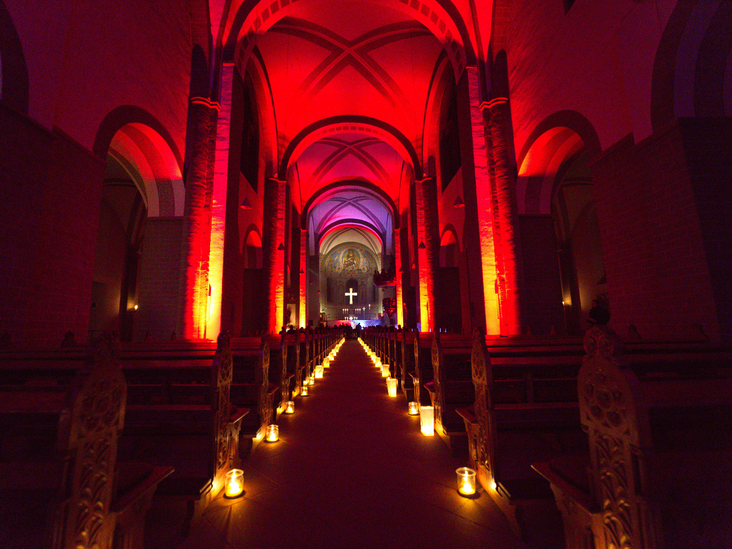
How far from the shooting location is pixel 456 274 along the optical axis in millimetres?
11840

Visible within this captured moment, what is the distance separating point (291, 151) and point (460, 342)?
10.3 m

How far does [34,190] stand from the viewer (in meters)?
3.76

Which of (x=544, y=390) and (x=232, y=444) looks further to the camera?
(x=544, y=390)

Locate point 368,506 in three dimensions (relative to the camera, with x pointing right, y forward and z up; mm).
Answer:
(9, 1767, -1183)

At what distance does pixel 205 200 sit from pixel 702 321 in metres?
7.82

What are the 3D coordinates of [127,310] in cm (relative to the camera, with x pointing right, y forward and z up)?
(-842, 1200, -126)

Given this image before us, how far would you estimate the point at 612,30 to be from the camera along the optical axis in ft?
15.9

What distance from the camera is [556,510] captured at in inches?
67.8

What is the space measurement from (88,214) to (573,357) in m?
5.91

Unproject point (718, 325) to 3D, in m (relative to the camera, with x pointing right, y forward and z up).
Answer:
(3.57, 3.61, -0.51)

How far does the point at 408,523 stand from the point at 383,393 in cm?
308

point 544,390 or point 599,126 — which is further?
point 599,126

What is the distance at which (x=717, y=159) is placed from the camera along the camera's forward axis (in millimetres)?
3911

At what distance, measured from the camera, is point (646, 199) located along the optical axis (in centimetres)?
439

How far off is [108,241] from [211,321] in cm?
740

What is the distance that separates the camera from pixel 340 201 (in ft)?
76.4

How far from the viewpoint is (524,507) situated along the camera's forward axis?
1.75m

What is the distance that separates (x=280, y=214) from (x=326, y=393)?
8600 millimetres

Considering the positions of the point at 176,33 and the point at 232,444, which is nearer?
the point at 232,444

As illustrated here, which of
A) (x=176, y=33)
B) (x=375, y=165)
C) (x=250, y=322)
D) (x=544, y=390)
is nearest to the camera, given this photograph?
(x=544, y=390)

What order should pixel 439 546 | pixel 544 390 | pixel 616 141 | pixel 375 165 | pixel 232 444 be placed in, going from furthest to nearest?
1. pixel 375 165
2. pixel 616 141
3. pixel 544 390
4. pixel 232 444
5. pixel 439 546

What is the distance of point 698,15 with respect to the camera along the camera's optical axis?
3.84 metres
